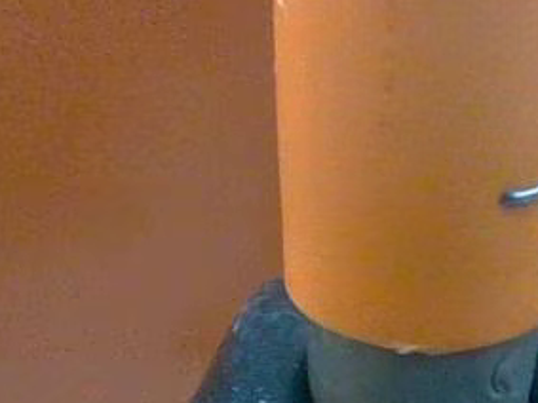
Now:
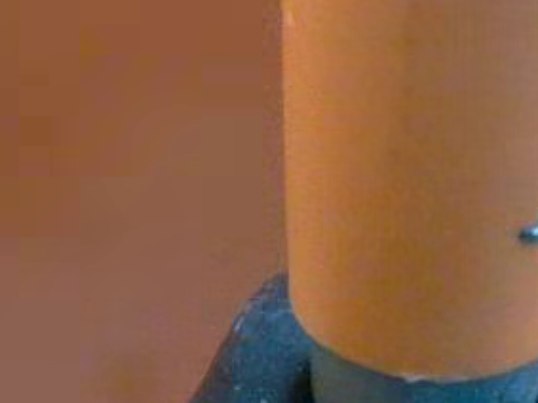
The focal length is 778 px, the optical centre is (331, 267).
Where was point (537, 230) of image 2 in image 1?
moved
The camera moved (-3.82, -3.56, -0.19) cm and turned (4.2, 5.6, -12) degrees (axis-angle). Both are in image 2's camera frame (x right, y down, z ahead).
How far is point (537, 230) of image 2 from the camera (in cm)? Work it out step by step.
In image 1: it moved, so can't triangulate
Depth ≈ 6.0 cm
